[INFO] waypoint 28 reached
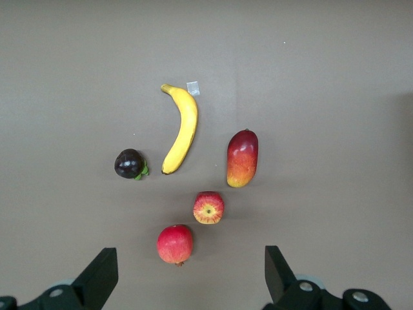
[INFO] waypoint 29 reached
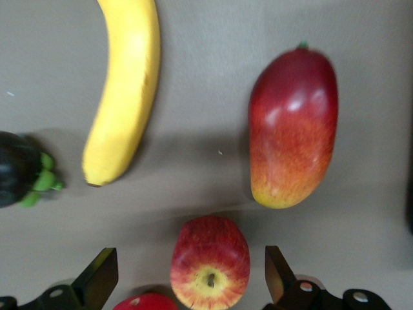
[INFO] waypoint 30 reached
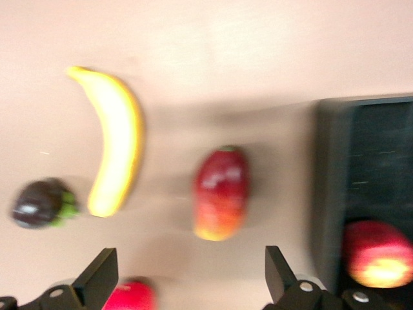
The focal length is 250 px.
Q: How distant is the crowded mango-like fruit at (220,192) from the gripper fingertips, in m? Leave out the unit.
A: 0.112
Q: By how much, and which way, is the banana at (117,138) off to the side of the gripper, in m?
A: 0.095 to the left
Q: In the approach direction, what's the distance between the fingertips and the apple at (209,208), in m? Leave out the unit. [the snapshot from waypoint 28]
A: 0.335
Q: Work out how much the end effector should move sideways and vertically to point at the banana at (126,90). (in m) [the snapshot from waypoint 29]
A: 0.049 to the left; 0.109 up
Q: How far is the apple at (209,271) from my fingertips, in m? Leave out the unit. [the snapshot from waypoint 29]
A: 0.034
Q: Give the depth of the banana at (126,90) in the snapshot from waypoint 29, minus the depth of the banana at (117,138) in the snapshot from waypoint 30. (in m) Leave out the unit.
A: -0.107
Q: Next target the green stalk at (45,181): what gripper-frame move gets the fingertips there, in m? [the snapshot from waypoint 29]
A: 0.130 to the left; 0.037 up; 0.053 forward
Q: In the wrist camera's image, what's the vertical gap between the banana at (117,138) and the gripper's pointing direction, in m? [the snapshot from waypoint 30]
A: 0.073 up
